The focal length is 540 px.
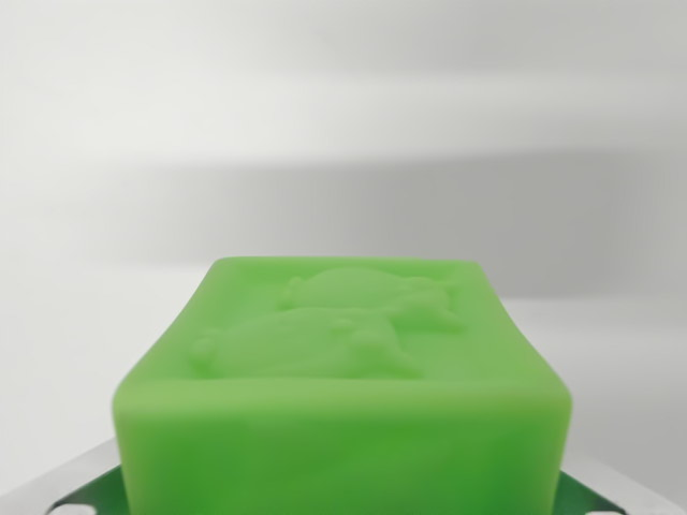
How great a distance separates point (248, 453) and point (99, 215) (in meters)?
0.18

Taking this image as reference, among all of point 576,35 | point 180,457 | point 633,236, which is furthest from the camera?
point 633,236

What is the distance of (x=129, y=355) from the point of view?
0.769ft

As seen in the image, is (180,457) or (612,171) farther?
(612,171)

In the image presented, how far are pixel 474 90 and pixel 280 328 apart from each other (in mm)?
153

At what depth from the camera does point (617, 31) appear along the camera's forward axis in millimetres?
196

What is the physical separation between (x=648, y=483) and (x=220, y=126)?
244mm

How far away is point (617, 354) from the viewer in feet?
0.76

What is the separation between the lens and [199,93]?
203 mm

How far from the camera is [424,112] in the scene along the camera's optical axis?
204mm

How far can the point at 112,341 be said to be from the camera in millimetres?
232

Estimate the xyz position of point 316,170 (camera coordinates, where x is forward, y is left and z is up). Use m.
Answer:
(0.211, 0.014, 0.035)

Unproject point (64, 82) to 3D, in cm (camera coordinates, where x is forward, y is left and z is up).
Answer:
(20.3, 10.6, 6.6)

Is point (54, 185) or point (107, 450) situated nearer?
point (107, 450)

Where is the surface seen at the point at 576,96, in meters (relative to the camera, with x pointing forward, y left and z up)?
(0.202, -0.083, 0.060)

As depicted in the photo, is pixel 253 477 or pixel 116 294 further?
pixel 116 294

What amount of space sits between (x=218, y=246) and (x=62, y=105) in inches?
3.02

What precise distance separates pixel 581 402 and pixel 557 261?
0.218 ft

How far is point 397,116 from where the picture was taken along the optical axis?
8.07 inches

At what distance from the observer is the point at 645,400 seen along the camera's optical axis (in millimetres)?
237

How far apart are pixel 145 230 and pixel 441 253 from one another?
119 mm

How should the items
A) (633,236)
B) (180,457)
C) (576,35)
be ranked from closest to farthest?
(180,457) → (576,35) → (633,236)

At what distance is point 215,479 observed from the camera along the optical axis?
0.07 meters
